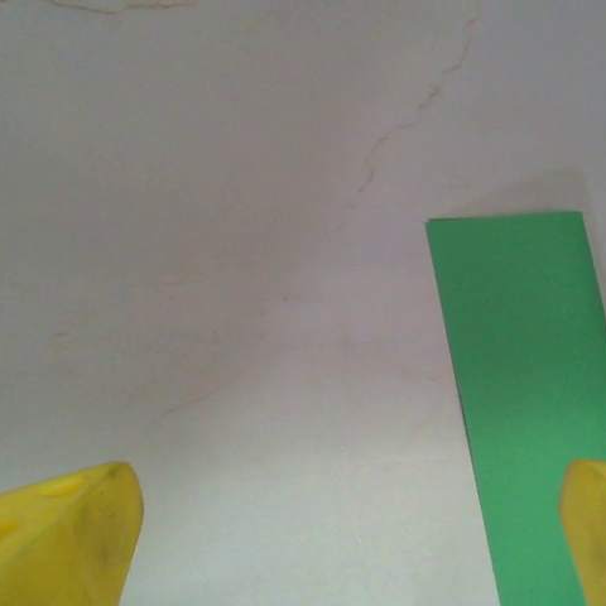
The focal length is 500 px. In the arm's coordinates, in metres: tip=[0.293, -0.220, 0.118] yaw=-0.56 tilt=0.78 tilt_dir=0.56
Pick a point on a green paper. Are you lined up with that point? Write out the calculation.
Green paper: pixel (538, 385)
Where the gripper would land if lowered vertically: (239, 456)
Gap right in the image ≈ 0.145 m
Gap up in the image ≈ 0.028 m
Image right, in the arm's axes = (cos(yaw), sin(yaw)) = (cos(-0.56), sin(-0.56)) = (0.847, -0.531)
Image up, in the arm's axes = (-sin(yaw), cos(yaw)) = (0.531, 0.847)
Move = gap right × image right + gap up × image up = 0.145 × (0.847, -0.531) + 0.028 × (0.531, 0.847) = (0.138, -0.053) m
New position = tip + move = (0.293, -0.220) + (0.138, -0.053) = (0.431, -0.273) m
Distance to move = √(0.138² + (-0.053)²) = 0.148 m
Lined up (within 0.02 m)? 0.148 ≥ 0.02, so no
